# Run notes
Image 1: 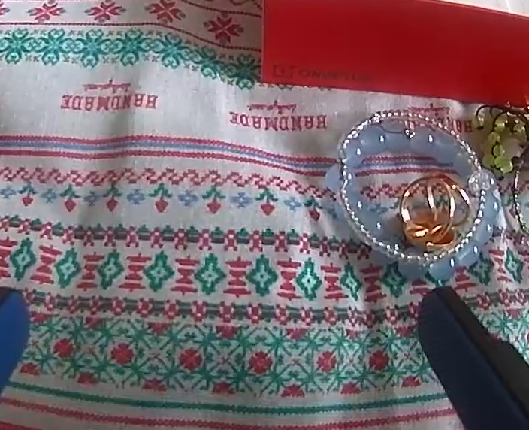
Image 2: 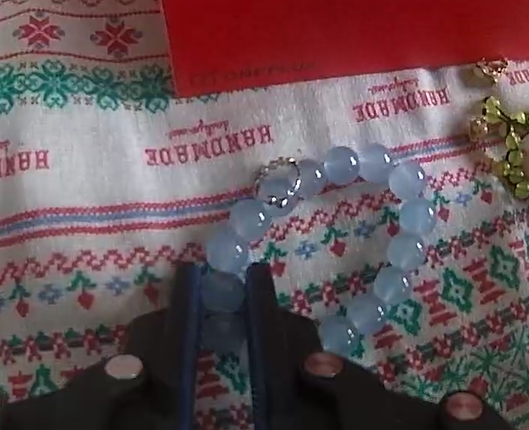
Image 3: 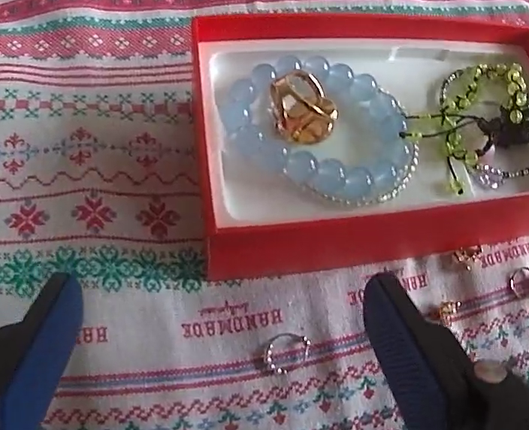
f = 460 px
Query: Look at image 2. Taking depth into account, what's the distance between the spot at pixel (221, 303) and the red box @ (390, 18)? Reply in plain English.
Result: approx 0.096m
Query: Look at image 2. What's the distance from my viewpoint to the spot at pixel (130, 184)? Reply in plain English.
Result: 0.131m, roughly.
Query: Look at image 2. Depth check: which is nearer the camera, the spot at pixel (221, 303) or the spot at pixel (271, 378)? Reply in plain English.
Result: The spot at pixel (271, 378) is closer.
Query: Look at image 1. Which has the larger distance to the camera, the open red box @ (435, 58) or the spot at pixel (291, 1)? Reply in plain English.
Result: That's the open red box @ (435, 58).
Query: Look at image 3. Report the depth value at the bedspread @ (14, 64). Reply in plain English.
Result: It's 0.194m away.
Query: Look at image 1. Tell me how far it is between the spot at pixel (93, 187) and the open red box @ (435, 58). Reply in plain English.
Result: 0.145m or so.
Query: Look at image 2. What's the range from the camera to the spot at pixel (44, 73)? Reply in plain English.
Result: It's roughly 0.129m from the lens.
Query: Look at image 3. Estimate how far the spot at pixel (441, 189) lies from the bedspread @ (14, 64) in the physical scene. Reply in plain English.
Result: 0.205m
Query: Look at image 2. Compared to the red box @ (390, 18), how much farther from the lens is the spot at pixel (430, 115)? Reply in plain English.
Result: Estimated 0.028m.
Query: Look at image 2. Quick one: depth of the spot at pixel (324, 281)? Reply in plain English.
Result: Depth: 0.133m.
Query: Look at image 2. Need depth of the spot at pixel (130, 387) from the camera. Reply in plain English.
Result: I'd say 0.074m.
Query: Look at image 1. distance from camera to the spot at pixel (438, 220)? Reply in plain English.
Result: 0.174m or so.
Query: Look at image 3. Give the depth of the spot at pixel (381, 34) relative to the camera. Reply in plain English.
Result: I'd say 0.194m.
